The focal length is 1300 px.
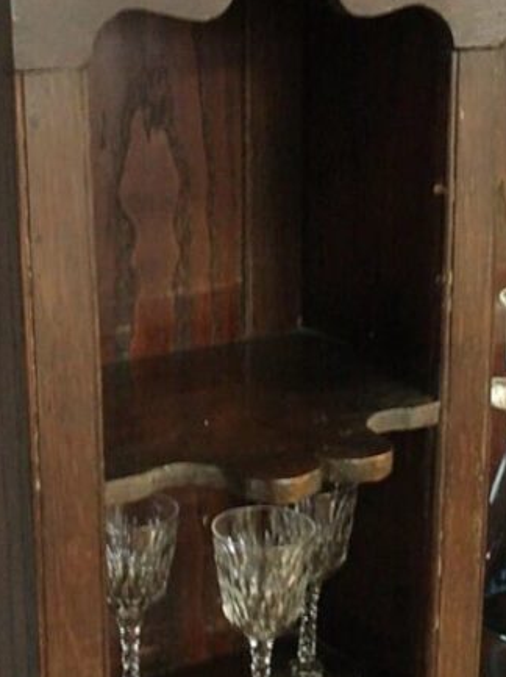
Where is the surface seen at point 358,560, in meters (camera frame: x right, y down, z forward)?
(0.08, 0.16, 0.95)

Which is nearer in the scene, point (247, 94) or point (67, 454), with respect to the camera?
point (67, 454)

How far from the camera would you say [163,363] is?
93cm

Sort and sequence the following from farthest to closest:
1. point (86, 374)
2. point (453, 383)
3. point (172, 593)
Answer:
point (172, 593) → point (453, 383) → point (86, 374)

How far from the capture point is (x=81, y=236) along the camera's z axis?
2.15 ft

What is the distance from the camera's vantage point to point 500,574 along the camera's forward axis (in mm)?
1063

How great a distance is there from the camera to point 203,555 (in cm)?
100

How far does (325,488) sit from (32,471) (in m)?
0.29

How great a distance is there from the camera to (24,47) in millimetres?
613

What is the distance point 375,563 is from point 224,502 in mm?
129

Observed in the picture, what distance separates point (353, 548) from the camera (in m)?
0.95

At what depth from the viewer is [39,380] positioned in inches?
25.9

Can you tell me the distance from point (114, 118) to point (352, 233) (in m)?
0.19

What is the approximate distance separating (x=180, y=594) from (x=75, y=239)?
0.43 metres

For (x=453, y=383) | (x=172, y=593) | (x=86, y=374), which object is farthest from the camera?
(x=172, y=593)

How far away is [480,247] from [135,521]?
293 millimetres

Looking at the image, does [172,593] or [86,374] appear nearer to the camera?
[86,374]

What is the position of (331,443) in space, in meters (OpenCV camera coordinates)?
(0.05, 0.06, 0.80)

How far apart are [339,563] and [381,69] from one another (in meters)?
0.35

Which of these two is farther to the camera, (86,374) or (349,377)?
(349,377)

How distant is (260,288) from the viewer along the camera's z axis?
3.21ft

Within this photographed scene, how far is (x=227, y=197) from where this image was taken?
950 mm

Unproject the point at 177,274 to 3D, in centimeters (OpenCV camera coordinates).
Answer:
(-5, -5, 94)
